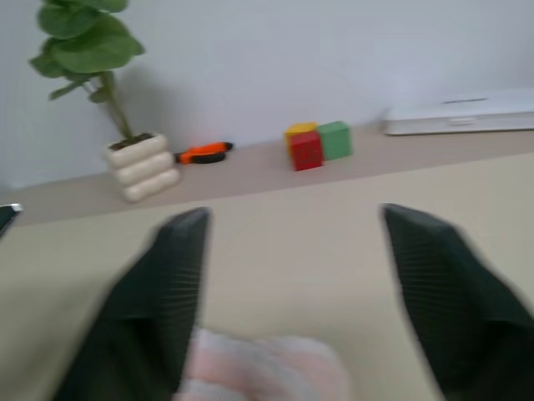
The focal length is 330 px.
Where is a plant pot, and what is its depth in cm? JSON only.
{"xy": [143, 169], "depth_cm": 47.1}
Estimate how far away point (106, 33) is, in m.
0.377
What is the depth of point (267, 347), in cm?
18.7
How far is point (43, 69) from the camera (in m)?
0.390
